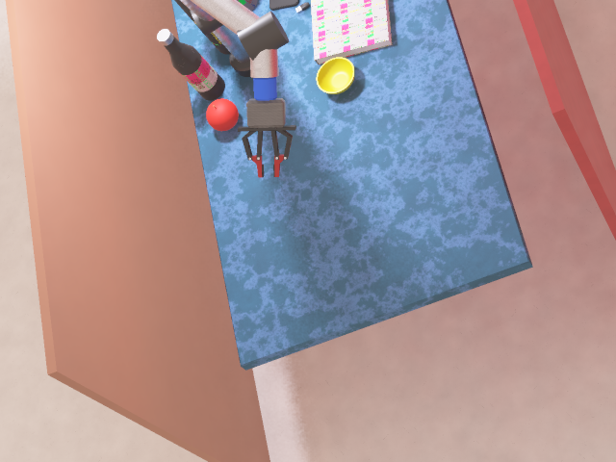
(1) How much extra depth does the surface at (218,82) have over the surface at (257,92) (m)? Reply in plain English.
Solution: 0.54 m, approximately.
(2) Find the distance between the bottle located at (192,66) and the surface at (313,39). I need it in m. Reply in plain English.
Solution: Roughly 0.27 m.
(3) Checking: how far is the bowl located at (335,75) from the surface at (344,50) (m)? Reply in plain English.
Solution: Estimated: 0.06 m.
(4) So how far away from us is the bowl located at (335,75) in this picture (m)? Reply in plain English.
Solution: Around 2.84 m.
